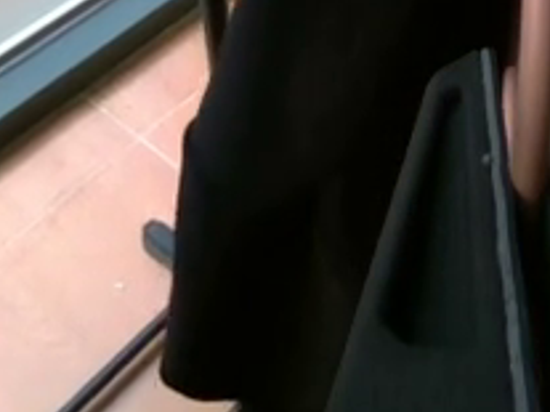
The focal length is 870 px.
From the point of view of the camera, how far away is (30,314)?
4.146 feet

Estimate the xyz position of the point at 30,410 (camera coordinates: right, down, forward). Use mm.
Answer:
(-299, 254, 1193)

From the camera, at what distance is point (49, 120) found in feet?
4.723

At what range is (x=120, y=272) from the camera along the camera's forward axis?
129.0 cm

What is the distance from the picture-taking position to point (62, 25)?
1.460 m

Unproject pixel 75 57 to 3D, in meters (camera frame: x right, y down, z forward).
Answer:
(-0.310, -0.239, 1.433)

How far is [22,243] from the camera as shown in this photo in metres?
1.322

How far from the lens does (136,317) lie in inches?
49.26

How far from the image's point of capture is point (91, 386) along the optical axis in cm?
118.9

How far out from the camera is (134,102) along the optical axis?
1454mm

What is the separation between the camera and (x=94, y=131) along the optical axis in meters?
1.427

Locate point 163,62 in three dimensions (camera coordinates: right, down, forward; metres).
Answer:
(-0.184, -0.244, 1.498)
